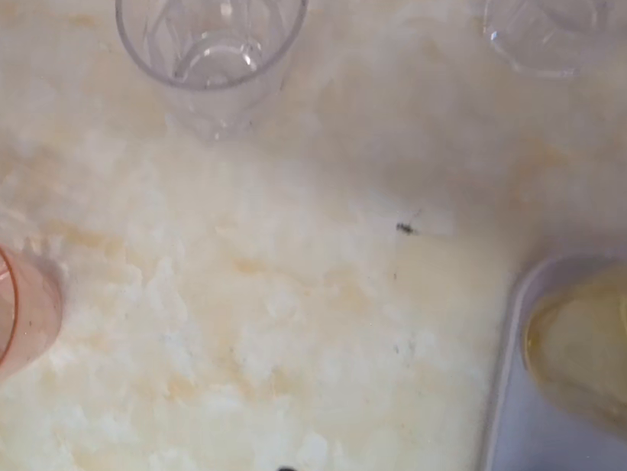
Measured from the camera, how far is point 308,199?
298 mm

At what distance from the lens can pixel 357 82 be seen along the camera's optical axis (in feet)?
1.022

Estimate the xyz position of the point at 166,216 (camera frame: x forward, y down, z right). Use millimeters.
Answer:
(287, -10, -85)

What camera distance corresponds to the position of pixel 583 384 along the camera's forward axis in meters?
0.244

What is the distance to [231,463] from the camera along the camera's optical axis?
10.70 inches

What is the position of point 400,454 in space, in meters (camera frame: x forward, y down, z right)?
(0.283, 0.100, 0.038)

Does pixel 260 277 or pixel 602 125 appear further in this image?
pixel 602 125

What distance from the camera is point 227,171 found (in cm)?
29.5

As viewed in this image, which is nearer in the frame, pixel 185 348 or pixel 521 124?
pixel 185 348

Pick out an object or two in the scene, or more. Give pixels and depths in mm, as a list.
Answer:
- tray [491, 446]: 283 mm

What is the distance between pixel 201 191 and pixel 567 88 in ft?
0.659

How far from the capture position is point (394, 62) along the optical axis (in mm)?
316

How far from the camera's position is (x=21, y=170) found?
0.281 meters

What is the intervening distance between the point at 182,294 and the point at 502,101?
0.199 metres

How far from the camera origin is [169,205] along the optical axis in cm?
28.8

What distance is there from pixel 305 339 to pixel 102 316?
11.2cm

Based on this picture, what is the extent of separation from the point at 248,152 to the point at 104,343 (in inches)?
5.18

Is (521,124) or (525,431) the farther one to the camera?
(521,124)
